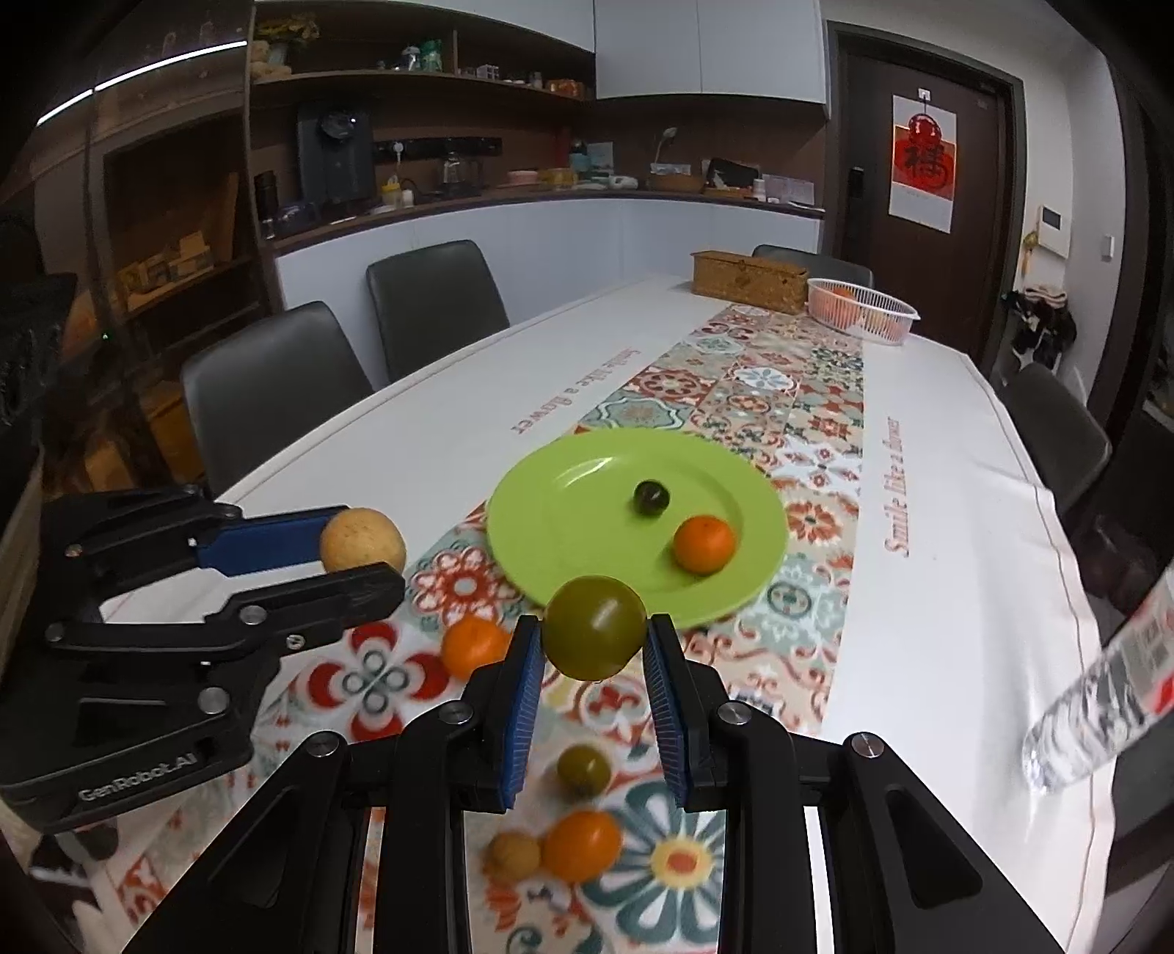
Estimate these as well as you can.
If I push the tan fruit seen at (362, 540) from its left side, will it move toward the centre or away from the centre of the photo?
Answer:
toward the centre
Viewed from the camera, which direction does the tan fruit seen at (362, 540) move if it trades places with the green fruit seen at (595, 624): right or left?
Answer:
right
